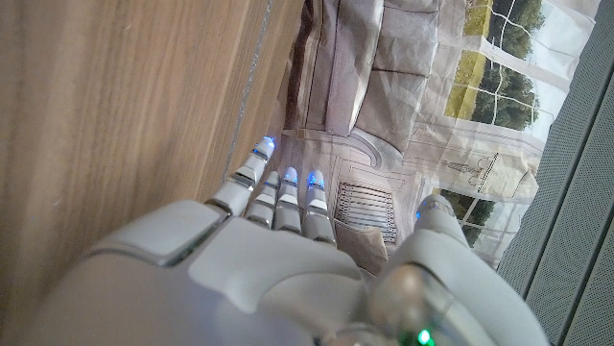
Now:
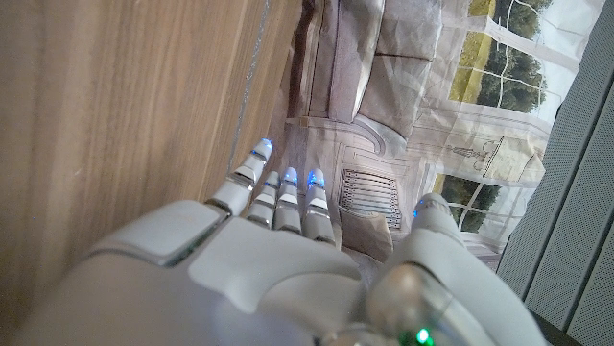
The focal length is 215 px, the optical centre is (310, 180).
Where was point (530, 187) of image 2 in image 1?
[524, 204]
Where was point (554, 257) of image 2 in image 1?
[548, 271]
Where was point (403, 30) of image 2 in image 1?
[400, 46]
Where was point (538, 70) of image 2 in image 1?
[531, 89]
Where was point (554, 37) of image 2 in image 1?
[545, 58]
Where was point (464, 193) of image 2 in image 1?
[460, 208]
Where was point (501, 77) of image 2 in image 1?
[495, 95]
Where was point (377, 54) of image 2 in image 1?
[374, 69]
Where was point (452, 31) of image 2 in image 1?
[447, 49]
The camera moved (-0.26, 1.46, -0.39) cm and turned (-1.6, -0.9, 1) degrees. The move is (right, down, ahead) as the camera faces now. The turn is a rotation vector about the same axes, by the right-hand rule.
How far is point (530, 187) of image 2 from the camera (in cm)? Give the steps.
Match in image 1: (524, 204)
Lens distortion: small
Corrected for the turn = (524, 204) rotated by (1.6, 0.9, -1) degrees = (531, 194)
Shift in y = 194 − 187 = 7 px, too small to triangulate
Estimated depth ≈ 62.0 cm
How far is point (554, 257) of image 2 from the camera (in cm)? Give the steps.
Match in image 1: (548, 271)
Lens distortion: small, but non-square pixels can throw off triangulation
Estimated depth ≈ 110.0 cm
